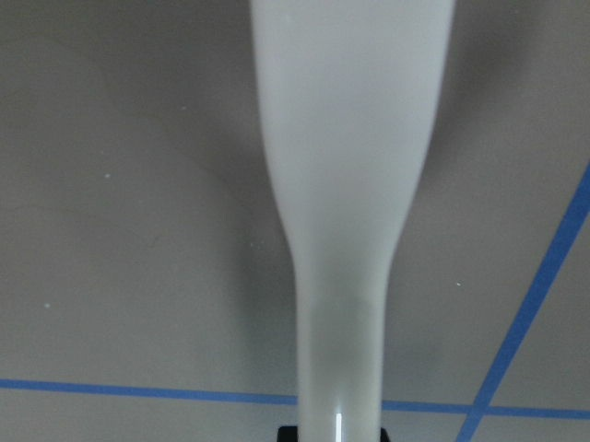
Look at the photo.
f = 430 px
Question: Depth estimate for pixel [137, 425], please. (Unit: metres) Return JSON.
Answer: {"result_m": 0.299}

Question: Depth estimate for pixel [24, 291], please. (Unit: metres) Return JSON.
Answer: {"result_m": 0.227}

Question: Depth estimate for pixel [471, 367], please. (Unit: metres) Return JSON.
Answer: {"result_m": 0.249}

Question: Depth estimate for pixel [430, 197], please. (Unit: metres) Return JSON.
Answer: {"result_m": 0.184}

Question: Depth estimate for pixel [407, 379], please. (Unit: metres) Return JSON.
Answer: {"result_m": 0.257}

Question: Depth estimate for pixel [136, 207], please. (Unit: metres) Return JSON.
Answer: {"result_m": 0.193}

